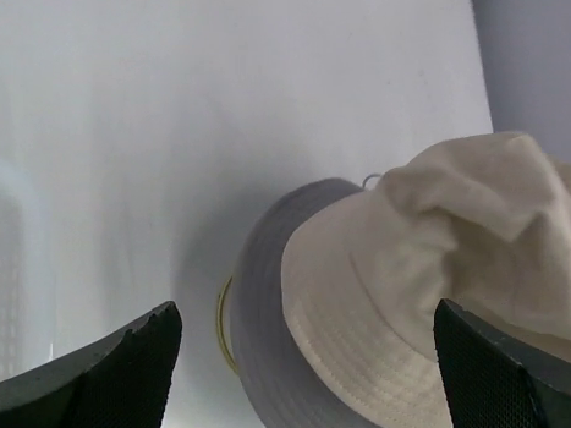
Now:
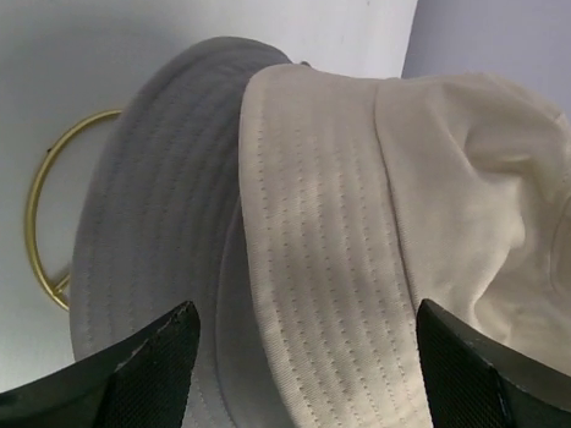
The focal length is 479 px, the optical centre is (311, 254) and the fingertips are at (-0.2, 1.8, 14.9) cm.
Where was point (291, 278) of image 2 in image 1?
[315, 331]
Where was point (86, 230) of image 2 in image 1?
[232, 333]
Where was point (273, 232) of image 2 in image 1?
[298, 312]
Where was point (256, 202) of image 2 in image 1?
[286, 300]
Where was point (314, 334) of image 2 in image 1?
[339, 356]
